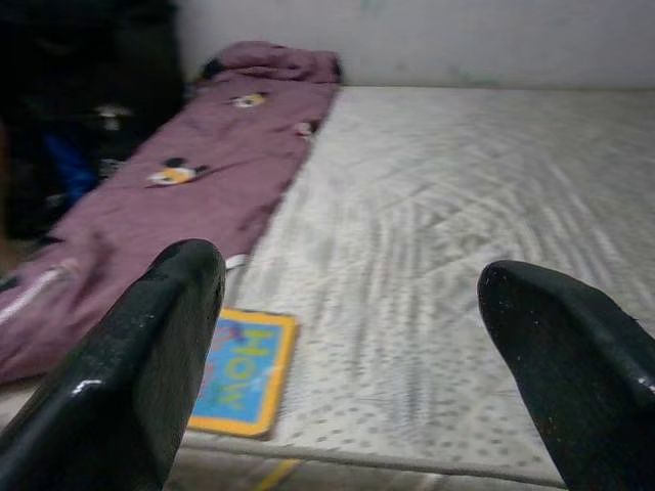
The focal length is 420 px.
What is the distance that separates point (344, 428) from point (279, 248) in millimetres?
333

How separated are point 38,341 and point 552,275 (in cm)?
55.2

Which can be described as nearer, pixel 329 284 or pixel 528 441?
pixel 528 441

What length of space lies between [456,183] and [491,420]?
0.534 meters

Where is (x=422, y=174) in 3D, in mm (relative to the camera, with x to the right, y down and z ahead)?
(197, -153, 901)

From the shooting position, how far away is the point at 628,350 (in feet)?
0.199

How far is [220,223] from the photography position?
2.353ft

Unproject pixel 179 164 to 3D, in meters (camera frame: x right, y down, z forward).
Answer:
(-0.343, -0.183, 0.942)

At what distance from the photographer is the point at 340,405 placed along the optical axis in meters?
0.461

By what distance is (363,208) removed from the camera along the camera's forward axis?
2.609 ft

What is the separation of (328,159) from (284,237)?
324mm

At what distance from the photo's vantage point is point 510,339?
3.51 inches

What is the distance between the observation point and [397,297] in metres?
0.596

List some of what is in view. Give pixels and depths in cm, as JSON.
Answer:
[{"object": "book", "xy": [242, 372], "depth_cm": 48.7}]

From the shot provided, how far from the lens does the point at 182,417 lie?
8.0cm

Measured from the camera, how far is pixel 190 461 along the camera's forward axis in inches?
16.64

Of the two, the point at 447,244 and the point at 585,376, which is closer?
the point at 585,376

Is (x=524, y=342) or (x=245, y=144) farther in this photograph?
(x=245, y=144)
